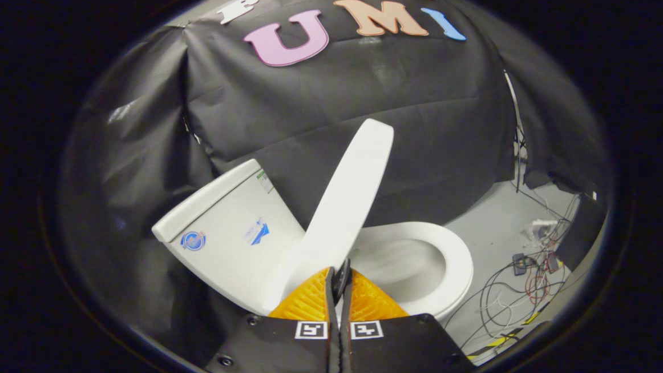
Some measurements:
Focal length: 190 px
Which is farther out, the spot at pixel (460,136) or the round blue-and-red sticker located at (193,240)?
The spot at pixel (460,136).

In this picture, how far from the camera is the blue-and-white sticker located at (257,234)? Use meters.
0.405 m.

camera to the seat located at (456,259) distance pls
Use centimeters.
28.5 cm.

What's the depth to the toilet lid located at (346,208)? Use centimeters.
12.7 cm.

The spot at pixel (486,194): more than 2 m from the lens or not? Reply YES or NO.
NO.

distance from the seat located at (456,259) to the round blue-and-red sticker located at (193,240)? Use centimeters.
50.8 cm.

